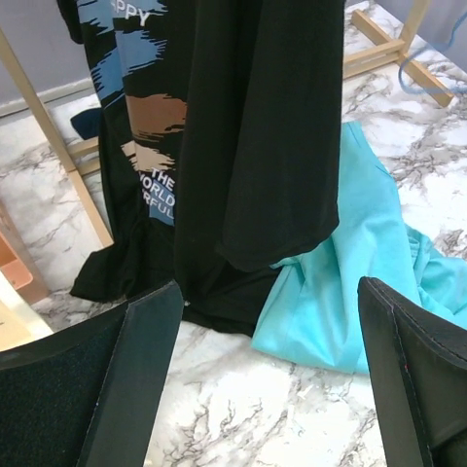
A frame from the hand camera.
Need depth of the cloth @ column 308, row 323 from the camera.
about 40.9 cm
how much do we shift the wrist sideways to center the fingers on the cloth @ column 308, row 323
right: 3.1 cm
